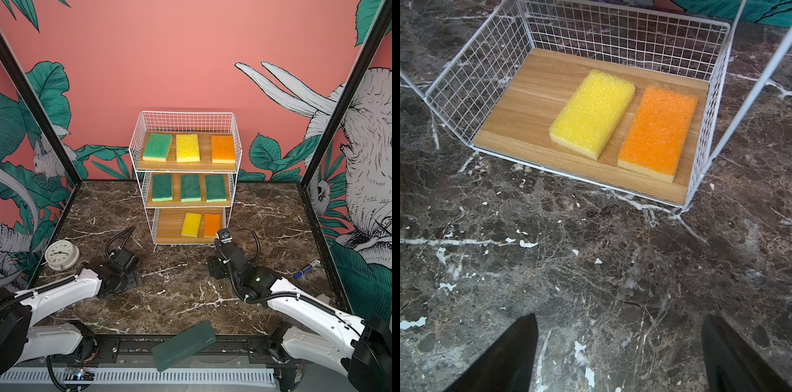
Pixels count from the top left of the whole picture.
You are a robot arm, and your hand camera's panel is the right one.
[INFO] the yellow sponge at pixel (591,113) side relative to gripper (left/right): left
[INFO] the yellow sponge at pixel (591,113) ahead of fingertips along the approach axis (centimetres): 24
